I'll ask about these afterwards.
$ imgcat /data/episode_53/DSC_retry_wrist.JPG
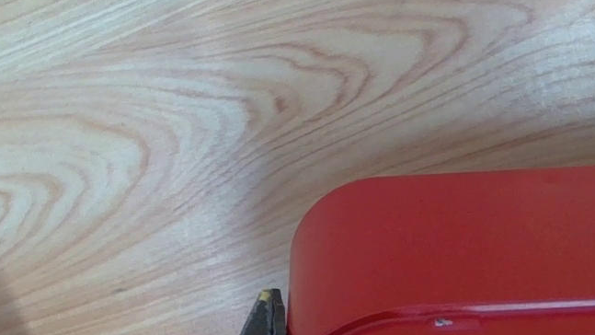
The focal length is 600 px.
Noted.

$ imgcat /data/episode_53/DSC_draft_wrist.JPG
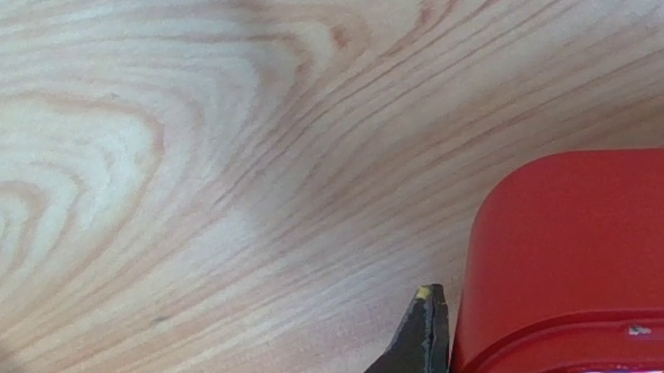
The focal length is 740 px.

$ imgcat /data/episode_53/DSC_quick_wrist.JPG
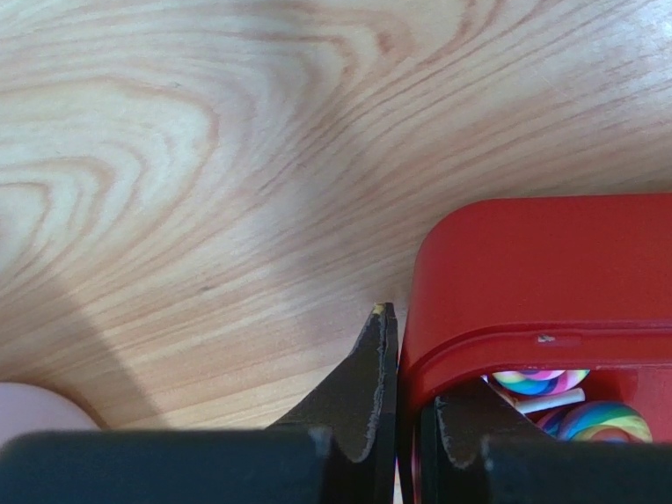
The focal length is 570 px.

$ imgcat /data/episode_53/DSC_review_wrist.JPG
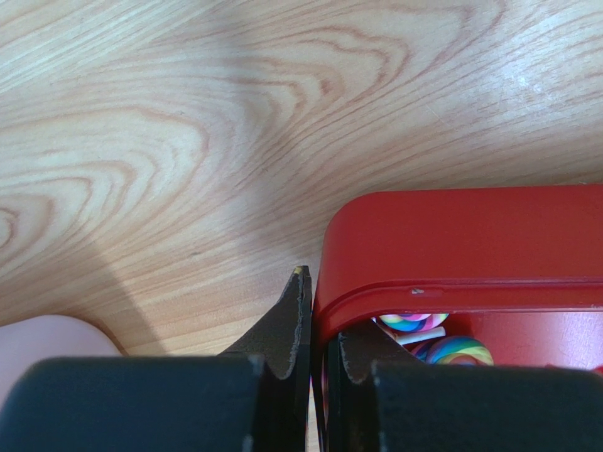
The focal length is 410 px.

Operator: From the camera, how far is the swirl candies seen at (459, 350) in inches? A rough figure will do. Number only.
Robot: 6
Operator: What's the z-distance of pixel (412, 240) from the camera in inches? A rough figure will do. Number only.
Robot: 4
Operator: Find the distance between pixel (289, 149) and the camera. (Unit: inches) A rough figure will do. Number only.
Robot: 6
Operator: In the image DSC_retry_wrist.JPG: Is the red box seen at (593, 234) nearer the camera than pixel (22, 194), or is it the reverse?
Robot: red box seen at (593, 234)
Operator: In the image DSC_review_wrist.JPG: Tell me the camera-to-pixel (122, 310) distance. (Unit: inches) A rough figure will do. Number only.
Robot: 7
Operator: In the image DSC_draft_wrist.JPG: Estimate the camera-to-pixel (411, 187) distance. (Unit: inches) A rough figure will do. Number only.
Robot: 7
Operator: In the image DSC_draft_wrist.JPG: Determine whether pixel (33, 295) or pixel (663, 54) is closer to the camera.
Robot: pixel (663, 54)
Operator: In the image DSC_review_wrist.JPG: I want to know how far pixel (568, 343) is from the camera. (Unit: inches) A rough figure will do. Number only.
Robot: 6
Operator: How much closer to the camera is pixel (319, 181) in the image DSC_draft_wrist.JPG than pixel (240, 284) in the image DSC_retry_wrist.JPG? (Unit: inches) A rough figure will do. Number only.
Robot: 1
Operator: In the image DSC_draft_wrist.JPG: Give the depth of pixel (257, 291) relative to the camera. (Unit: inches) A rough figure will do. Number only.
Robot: 7
